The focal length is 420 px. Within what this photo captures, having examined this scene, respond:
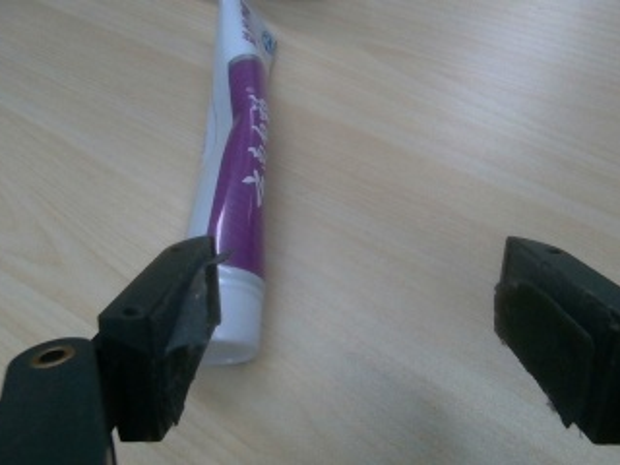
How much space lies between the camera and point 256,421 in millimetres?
135

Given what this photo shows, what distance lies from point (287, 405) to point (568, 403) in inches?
3.45

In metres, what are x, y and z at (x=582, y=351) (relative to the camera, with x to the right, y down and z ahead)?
(0.045, 0.020, 0.069)

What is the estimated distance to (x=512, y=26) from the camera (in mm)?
251

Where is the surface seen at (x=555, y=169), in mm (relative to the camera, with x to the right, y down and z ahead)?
(111, -28, 187)

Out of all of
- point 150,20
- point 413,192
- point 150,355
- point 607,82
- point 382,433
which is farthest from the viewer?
point 150,20

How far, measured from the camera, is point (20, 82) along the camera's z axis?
24.3 cm

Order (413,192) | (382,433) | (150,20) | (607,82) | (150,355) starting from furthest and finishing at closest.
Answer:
(150,20)
(607,82)
(413,192)
(382,433)
(150,355)

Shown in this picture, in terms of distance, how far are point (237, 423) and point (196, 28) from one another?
0.773 feet

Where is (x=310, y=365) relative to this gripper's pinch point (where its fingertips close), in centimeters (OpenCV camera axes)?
(-1.1, 3.9, 3.2)

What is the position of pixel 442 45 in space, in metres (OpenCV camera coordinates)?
(0.078, -0.109, 0.244)

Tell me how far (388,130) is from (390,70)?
48mm

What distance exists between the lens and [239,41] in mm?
191

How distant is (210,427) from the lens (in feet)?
0.44

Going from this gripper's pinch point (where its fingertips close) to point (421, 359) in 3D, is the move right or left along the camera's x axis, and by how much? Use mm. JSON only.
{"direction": "right", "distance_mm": 27}

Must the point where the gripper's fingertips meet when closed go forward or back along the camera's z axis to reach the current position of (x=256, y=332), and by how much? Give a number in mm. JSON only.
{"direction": "forward", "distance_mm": 20}

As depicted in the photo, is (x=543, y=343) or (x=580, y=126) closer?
(x=543, y=343)

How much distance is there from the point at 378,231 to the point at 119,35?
8.40 inches

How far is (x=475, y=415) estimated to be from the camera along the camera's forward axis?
13.2 cm

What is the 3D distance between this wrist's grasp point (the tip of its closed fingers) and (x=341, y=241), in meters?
0.06

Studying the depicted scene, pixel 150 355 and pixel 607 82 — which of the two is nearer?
pixel 150 355

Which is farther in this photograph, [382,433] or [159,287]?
[382,433]

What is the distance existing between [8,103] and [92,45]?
6.1 centimetres

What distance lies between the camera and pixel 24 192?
0.20 meters

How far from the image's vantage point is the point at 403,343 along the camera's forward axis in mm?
147

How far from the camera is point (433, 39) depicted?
0.25 meters

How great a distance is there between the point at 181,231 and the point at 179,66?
11.7 centimetres
